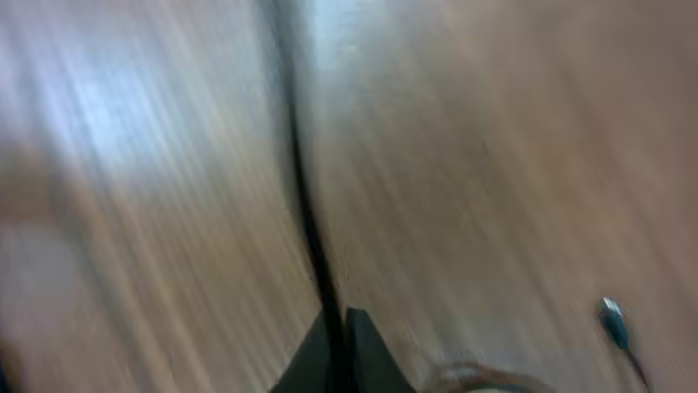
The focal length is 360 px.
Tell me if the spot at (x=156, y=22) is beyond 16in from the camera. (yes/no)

no

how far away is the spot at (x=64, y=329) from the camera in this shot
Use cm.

23.3cm

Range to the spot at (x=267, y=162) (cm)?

21.8cm

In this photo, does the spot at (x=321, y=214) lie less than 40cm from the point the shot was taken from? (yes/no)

yes

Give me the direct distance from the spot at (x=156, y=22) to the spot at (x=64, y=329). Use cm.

21.0cm

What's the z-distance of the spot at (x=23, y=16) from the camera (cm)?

23.1cm

